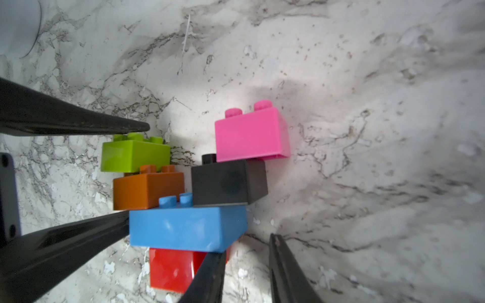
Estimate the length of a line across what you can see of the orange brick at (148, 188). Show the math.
Physical span ≈ 2.5 cm
Opposite edges: (148, 165), (149, 208)
Apparent span = √((149 − 148)² + (208 − 165)²) = 43 px
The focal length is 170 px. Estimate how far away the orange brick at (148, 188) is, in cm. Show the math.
Depth = focal length × physical span ÷ apparent span = 170 × 2.5 ÷ 43 = 9.9 cm
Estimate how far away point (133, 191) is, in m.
0.10
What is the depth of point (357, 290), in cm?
8.3
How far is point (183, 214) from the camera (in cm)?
8.5
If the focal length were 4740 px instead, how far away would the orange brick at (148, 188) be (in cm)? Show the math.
Depth = focal length × physical span ÷ apparent span = 4740 × 2.5 ÷ 43 = 275.6 cm
